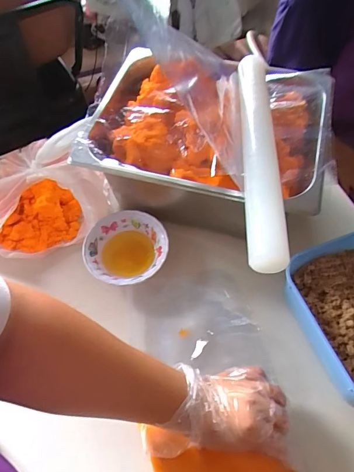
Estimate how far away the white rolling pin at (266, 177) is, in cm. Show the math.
Edges: (250, 54), (270, 273)
Physical size: about 27.0 cm
Apparent size = sqrt((270 - 250)^2 + (273 - 54)^2) = 220 px
Focal length: about 340 px
Distance = focal length * physical size / apparent size = 340 * 27.0 / 220 = 41.7 cm
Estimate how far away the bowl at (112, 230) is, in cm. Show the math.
Edges: (82, 248), (169, 248)
Physical size: about 13.1 cm
Apparent size = 169 - 82 = 87 px
Distance = focal length * physical size / apparent size = 340 * 13.1 / 87 = 51.2 cm
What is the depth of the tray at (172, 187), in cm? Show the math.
Edges: (78, 135), (326, 166)
Physical size: about 34.4 cm
Apparent size = sqrt((326 - 78)^2 + (166 - 135)^2) = 250 px
Distance = focal length * physical size / apparent size = 340 * 34.4 / 250 = 46.8 cm
